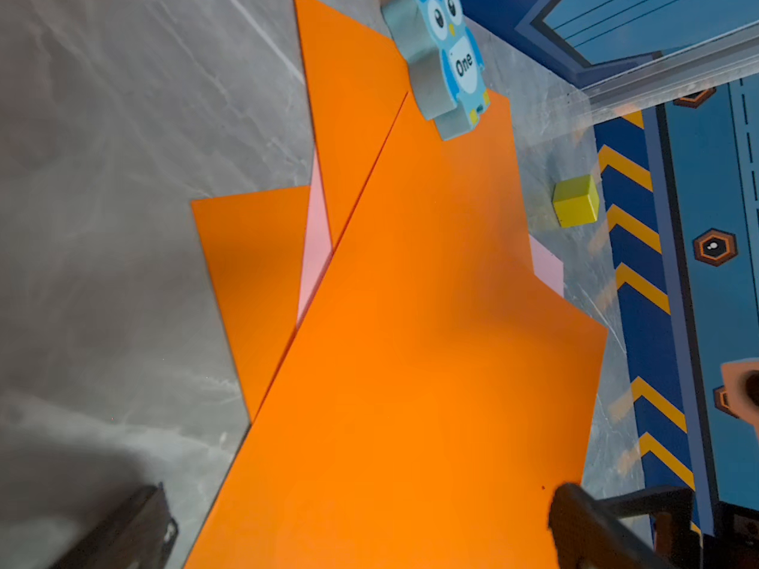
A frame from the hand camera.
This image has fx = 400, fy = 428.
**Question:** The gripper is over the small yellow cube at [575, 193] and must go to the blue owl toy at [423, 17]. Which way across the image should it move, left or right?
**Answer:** Left

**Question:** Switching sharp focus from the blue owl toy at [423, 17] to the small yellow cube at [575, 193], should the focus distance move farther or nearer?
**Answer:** Farther

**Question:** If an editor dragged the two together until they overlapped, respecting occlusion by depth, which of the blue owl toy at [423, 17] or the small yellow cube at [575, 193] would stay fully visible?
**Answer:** The blue owl toy

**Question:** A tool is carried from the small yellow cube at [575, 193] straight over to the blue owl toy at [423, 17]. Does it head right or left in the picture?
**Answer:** Left

